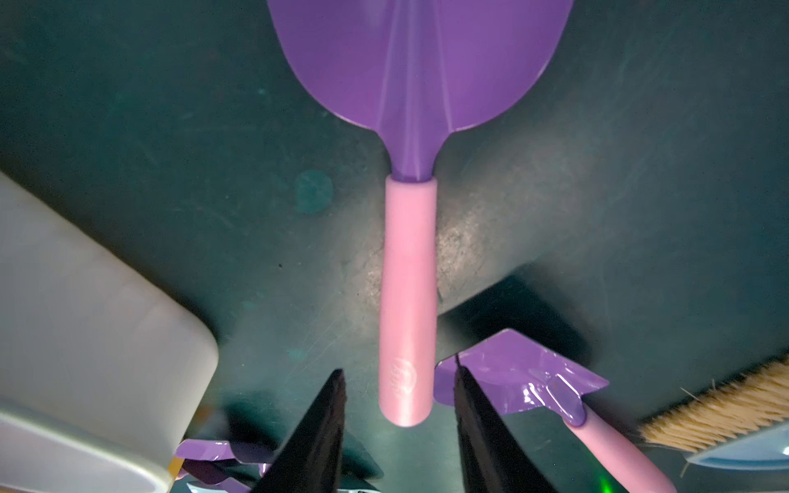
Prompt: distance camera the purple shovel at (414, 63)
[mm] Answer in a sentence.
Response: From the viewpoint of this photo, the purple shovel at (414, 63) is 76 millimetres away.

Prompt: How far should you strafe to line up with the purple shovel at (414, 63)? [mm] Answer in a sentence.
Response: To line the gripper up with the purple shovel at (414, 63), it needs to move 5 millimetres right.

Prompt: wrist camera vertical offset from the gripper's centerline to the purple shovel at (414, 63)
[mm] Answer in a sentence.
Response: In the tool frame, the up-or-down offset from the tool line to the purple shovel at (414, 63) is 93 millimetres up.

